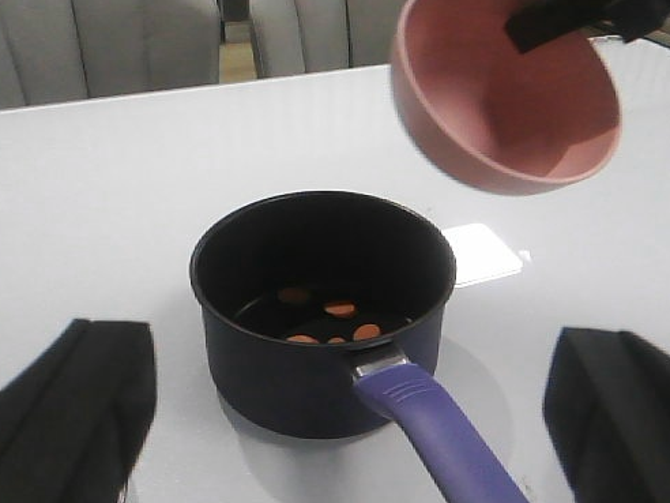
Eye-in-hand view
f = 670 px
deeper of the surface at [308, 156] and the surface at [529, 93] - The surface at [308, 156].
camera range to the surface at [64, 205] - 0.65 metres.
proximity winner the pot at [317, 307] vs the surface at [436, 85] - The surface at [436, 85].
